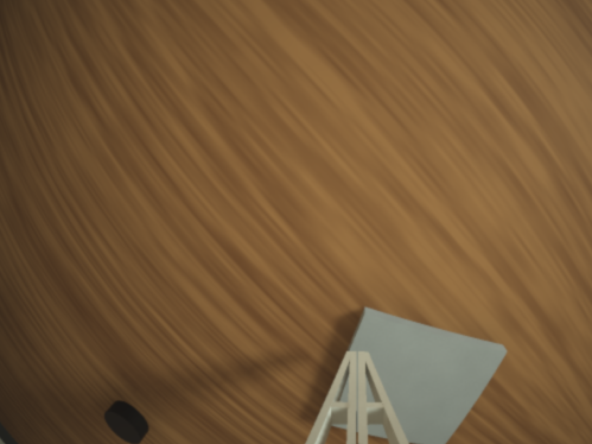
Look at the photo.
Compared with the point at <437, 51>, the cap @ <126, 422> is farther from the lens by 0.063 m.
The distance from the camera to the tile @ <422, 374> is 0.122 m.
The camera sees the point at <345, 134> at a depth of 0.113 m.
